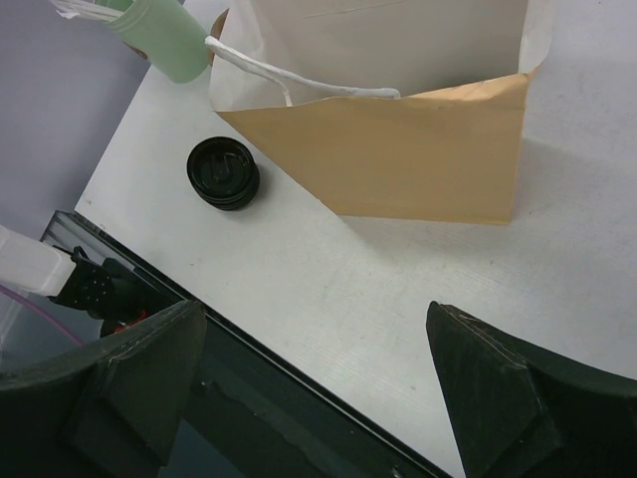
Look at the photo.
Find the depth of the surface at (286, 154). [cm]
The surface at (286, 154) sits about 33.5 centimeters away.

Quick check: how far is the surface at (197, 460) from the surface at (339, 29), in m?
Approximately 0.545 meters.

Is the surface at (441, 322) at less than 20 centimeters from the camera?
Yes.

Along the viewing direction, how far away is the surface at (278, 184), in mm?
569 millimeters from the camera.

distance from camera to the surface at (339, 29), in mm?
Estimated at 338 millimeters.

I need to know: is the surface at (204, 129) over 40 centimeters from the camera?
Yes.

